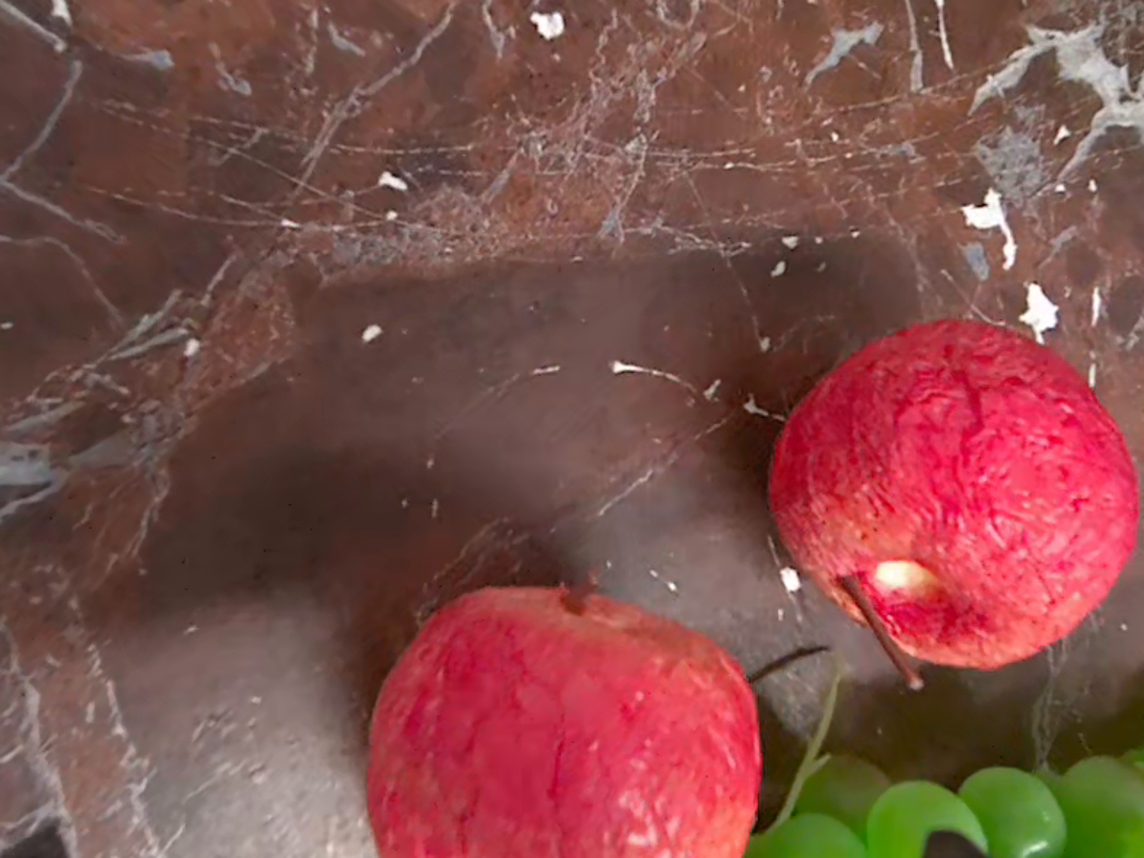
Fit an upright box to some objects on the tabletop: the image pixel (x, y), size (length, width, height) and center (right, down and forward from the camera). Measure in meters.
- red apple: [980, 496], [0.051, 0.042, 0.057], [0.056, 0.007, 0.181] m

